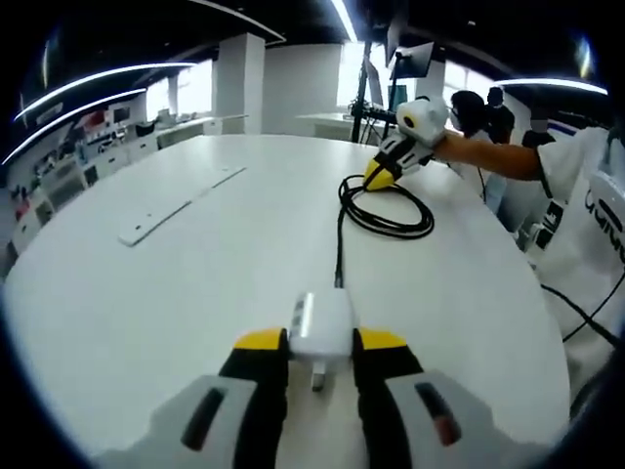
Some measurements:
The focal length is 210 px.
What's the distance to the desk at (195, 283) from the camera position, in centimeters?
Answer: 16.2
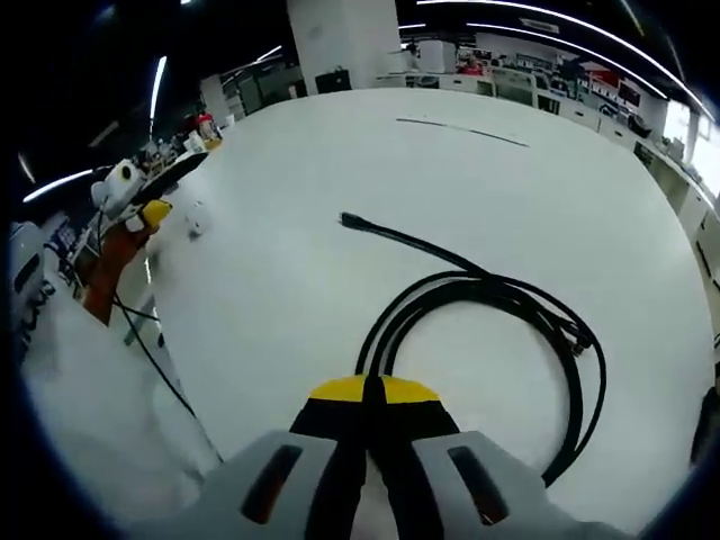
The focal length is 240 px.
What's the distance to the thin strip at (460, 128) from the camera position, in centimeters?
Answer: 38.6
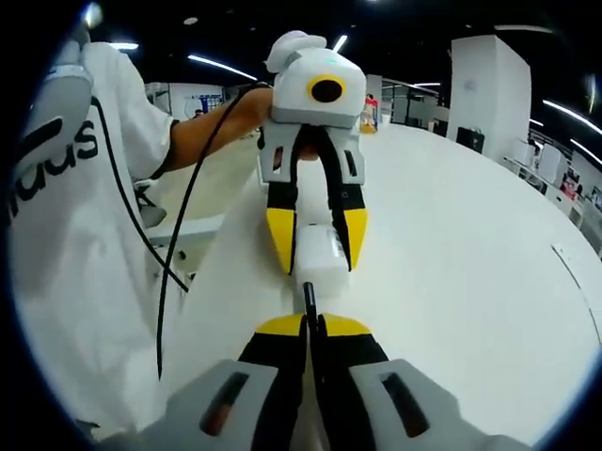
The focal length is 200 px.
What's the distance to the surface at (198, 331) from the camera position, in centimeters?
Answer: 11.4
